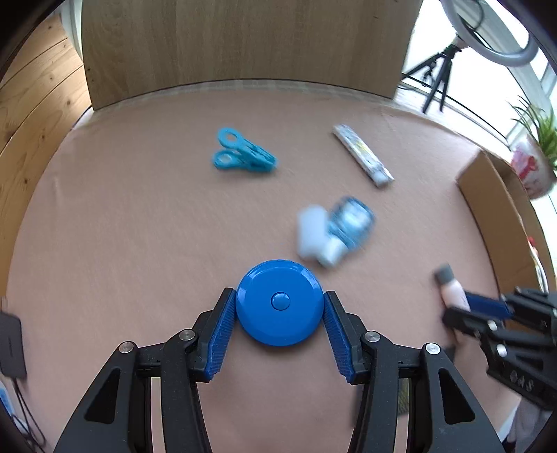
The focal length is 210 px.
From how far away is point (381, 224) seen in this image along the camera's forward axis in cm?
16.2

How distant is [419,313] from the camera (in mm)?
131

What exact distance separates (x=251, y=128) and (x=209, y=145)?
4.8cm

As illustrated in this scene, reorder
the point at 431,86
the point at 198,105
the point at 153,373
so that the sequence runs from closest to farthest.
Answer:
1. the point at 153,373
2. the point at 198,105
3. the point at 431,86

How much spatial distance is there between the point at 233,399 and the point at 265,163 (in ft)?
0.544

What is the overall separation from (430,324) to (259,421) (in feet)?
0.459

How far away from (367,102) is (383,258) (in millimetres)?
256

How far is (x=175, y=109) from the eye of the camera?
0.682 feet

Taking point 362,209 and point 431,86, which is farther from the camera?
point 431,86

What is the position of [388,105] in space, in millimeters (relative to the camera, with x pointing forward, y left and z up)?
(283, -187, 226)

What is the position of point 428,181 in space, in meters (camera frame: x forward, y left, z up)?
(0.199, -0.171, 0.065)

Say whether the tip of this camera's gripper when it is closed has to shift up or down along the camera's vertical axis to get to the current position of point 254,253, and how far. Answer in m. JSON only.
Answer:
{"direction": "up", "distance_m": 0.024}

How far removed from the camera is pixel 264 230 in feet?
0.482

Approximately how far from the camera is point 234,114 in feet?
0.679

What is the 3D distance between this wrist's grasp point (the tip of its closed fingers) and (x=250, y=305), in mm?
26

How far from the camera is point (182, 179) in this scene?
0.160 meters

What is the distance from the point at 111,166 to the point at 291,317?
218mm

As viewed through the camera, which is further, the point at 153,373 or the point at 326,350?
the point at 326,350

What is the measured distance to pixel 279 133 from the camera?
0.646 feet

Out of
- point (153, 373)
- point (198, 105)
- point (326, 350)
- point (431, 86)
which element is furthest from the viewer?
point (431, 86)

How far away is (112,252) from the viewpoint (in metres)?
0.125

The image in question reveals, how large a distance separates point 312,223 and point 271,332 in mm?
71

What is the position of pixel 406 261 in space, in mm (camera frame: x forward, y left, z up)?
(149, -100, -19)

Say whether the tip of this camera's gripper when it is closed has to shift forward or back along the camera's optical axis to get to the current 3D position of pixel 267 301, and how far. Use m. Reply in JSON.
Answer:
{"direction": "back", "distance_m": 0.020}

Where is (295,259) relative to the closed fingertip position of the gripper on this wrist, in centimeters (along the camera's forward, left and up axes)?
(1.0, -1.1, 2.0)

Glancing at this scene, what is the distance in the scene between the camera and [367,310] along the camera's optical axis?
5.09 inches
